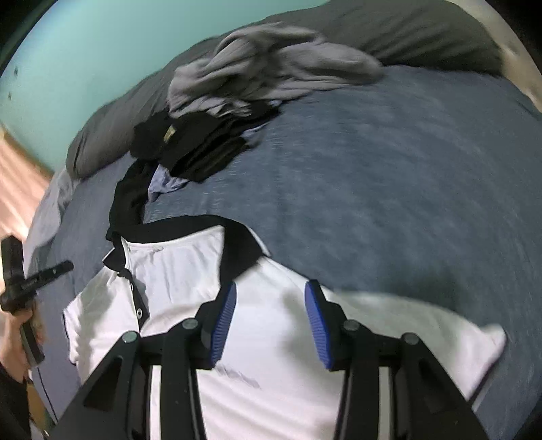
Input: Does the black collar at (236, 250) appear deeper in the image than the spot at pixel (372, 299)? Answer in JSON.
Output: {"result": true}
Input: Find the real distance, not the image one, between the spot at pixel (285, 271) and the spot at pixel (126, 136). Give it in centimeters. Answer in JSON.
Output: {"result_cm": 68.6}
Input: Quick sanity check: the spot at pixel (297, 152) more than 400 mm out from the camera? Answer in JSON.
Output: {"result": false}
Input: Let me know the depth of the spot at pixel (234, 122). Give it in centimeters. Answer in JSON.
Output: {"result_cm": 32.8}
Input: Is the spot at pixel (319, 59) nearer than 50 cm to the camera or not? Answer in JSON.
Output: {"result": true}
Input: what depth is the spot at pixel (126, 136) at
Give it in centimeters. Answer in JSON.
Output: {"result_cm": 51.8}
